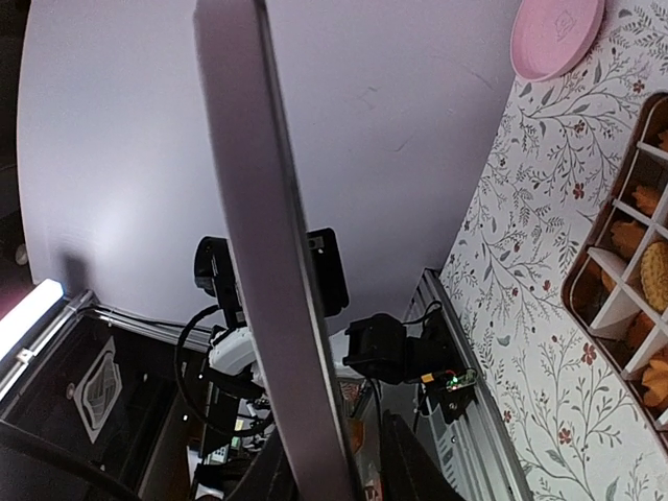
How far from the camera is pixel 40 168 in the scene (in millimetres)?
571

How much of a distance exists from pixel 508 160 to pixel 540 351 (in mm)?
273

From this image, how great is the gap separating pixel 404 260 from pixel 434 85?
33.0cm

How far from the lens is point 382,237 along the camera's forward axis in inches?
25.81

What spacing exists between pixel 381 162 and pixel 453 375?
36.2 centimetres

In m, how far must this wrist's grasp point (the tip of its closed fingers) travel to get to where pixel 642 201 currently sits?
0.248

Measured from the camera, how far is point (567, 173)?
1.067 ft

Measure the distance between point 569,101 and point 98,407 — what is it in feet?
13.693

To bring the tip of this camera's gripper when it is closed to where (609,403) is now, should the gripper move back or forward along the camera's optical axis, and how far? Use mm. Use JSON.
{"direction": "forward", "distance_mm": 114}

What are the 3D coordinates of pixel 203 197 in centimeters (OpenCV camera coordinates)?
(-24.1, -9.2, 61.5)

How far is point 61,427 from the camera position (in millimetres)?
2331

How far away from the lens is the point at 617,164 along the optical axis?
9.91 inches

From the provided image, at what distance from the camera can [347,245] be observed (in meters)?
0.664

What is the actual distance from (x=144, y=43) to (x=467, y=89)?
0.566 m

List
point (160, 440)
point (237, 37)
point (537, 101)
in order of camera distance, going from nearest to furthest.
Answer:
point (237, 37) → point (537, 101) → point (160, 440)

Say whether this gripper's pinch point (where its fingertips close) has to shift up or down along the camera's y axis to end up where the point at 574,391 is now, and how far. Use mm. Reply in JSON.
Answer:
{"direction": "down", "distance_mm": 75}

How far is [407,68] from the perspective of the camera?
52.6 cm

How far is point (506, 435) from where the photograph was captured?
0.320 meters

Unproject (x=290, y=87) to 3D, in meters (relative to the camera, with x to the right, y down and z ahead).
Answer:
(-0.073, -0.263, 0.538)

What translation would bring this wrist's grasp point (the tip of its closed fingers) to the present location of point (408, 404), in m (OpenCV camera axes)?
(0.129, 0.226, 0.491)

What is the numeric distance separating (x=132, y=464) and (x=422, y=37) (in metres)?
5.588

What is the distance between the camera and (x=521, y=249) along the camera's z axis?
39.0cm

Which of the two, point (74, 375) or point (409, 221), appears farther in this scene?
point (74, 375)

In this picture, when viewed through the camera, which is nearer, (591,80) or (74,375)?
(591,80)

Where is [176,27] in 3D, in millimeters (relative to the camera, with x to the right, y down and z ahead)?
(-268, -373, 481)

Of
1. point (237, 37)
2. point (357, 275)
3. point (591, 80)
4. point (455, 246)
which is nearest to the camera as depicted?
point (237, 37)

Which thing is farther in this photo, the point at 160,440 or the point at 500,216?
the point at 160,440
